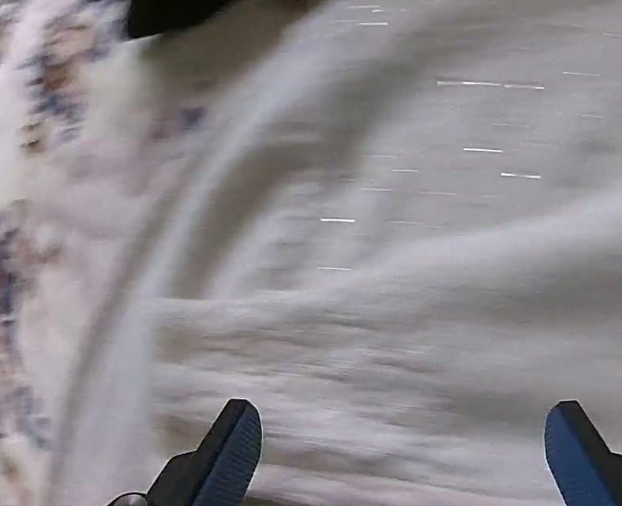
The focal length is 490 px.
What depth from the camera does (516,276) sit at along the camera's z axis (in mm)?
151

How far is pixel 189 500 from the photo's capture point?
0.260 feet

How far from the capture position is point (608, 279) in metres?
0.14

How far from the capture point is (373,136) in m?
0.21

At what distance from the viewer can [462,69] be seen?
193mm

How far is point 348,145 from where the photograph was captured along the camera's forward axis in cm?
21.2

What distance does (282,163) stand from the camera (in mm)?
227

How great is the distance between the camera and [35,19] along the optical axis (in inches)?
22.93
